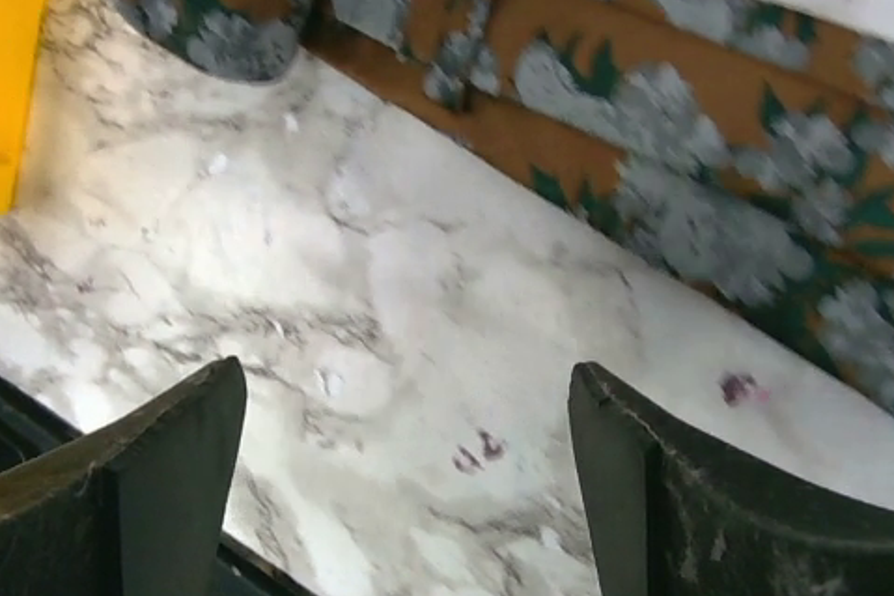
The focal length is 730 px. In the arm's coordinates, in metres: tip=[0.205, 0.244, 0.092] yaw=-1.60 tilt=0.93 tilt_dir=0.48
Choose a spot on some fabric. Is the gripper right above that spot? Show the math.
Fabric: pixel (818, 174)
Spot straight below the gripper: (564, 326)
Offset right in the image: about 0.068 m
Offset up in the image: about 0.041 m
Image right, in the arm's axes = (cos(yaw), sin(yaw)) = (cos(-1.60), sin(-1.60)) = (-0.029, -1.000)
Image up, in the arm's axes = (-sin(yaw), cos(yaw)) = (1.000, -0.029)
Move = offset right * image right + offset up * image up = 0.068 * (-0.029, -1.000) + 0.041 * (1.000, -0.029) = (0.039, -0.069) m
Target = tip + move = (0.205, 0.244) + (0.039, -0.069) = (0.244, 0.175) m
Length of the move = sqrt(0.039^2 + (-0.069)^2) = 0.079 m
Lined up (within 0.02 m)? 0.079 >= 0.02, so no
